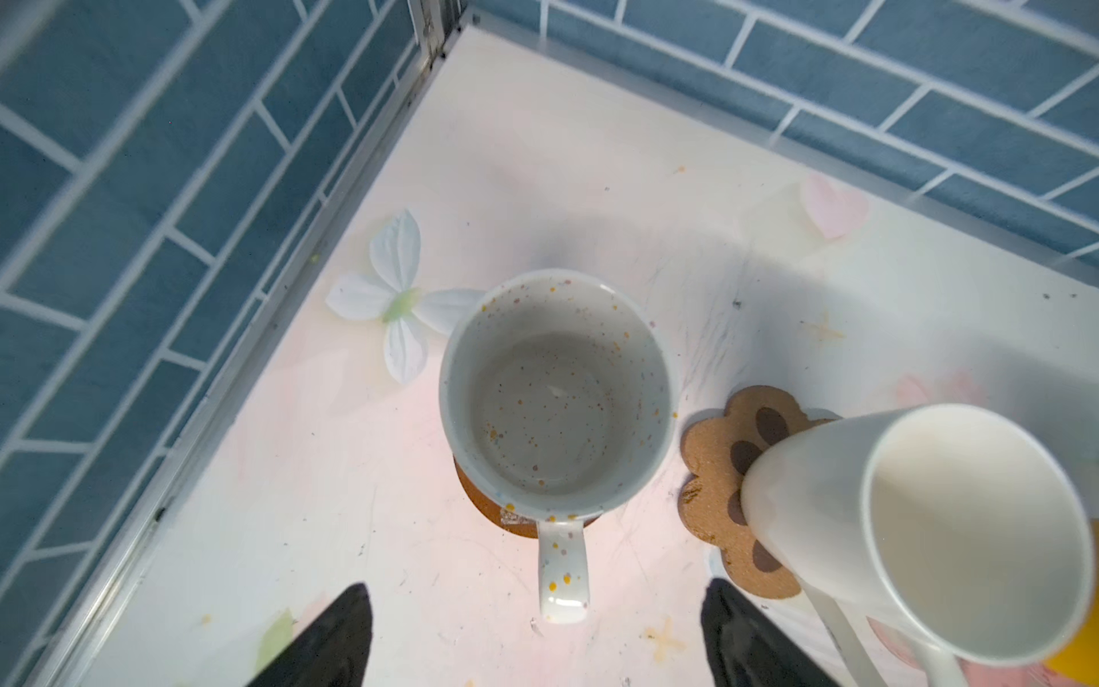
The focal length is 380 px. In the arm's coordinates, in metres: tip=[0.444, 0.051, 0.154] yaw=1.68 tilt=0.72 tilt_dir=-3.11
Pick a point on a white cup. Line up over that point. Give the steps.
White cup: at (921, 516)
Where the gripper would land: (530, 544)
Offset right in the picture ~ 0.182 m
Offset up in the picture ~ 0.005 m
Picture right, in the arm's axes = (cos(yaw), sin(yaw)) = (cos(1.68), sin(1.68)) = (-0.109, 0.994)
Picture up, in the arm's axes = (-sin(yaw), cos(yaw)) = (-0.994, -0.109)
Move = offset right * picture right + offset up * picture up = 0.182 * (-0.109, 0.994) + 0.005 * (-0.994, -0.109) = (-0.025, 0.180) m
New position = tip + move = (0.444, 0.051) + (-0.025, 0.180) = (0.419, 0.231) m
Distance to move = sqrt((-0.025)**2 + 0.180**2) = 0.182 m
Lined up before the move (within 0.02 m)? 0.182 >= 0.02, so no
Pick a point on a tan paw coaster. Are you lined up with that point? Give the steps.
Tan paw coaster: at (727, 442)
Where the gripper would land: (530, 544)
Offset right in the picture ~ 0.129 m
Offset up in the picture ~ 0.041 m
Picture right, in the arm's axes = (cos(yaw), sin(yaw)) = (cos(1.68), sin(1.68)) = (-0.109, 0.994)
Picture up, in the arm's axes = (-sin(yaw), cos(yaw)) = (-0.994, -0.109)
Move = offset right * picture right + offset up * picture up = 0.129 * (-0.109, 0.994) + 0.041 * (-0.994, -0.109) = (-0.055, 0.124) m
New position = tip + move = (0.444, 0.051) + (-0.055, 0.124) = (0.389, 0.175) m
Distance to move = sqrt((-0.055)**2 + 0.124**2) = 0.136 m
Lined up (within 0.02 m)? 0.136 >= 0.02, so no
